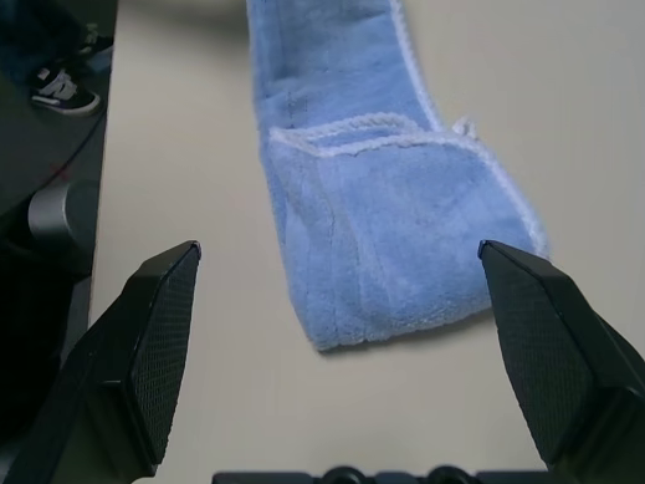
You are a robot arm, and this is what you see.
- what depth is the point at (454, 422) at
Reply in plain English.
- I'd estimate 23.5 centimetres.
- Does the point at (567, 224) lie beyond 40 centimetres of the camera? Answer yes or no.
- No.
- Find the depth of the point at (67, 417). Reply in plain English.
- The camera is 7.4 centimetres from the point at (67, 417).
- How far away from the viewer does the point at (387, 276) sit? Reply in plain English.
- 23.7 centimetres, roughly.
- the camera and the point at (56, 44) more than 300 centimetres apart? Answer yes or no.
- No.
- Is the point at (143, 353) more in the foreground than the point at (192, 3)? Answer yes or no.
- Yes.
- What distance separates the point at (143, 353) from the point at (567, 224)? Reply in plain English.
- It comes to 23.6 centimetres.
